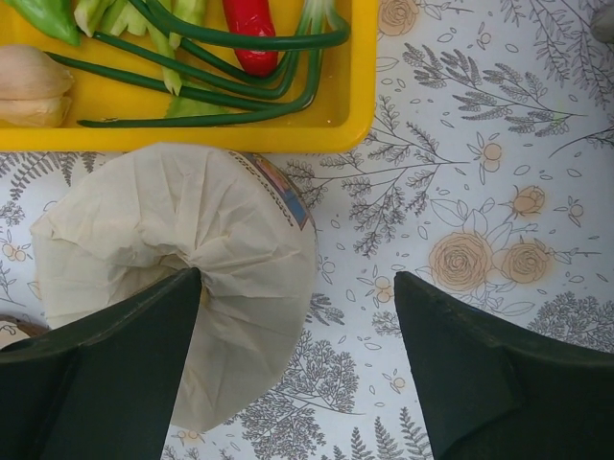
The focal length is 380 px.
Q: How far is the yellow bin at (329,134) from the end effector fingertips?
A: About 0.074 m straight-line.
